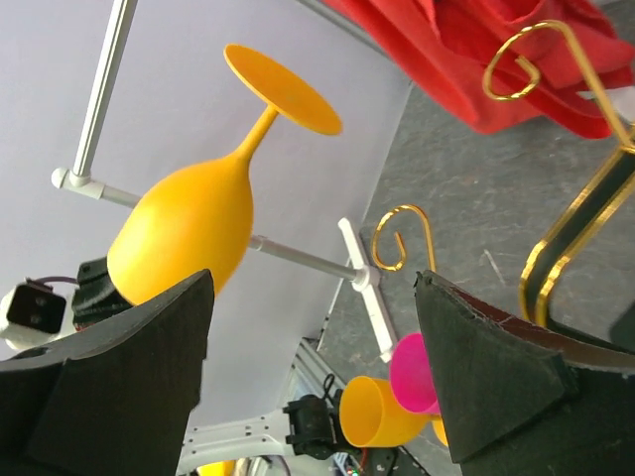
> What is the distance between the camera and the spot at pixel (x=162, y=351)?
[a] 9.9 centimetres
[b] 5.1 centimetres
[a]
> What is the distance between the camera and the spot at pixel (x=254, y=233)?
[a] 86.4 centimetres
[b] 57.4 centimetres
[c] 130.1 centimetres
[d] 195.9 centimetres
[a]
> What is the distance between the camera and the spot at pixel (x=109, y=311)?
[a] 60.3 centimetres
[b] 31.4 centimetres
[b]
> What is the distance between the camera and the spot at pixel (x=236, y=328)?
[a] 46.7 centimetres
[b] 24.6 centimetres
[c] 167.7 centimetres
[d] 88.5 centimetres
[d]
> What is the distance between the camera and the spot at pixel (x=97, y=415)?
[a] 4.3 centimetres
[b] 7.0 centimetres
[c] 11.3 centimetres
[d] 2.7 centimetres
[b]
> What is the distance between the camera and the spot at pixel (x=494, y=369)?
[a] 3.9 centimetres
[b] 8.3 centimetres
[b]
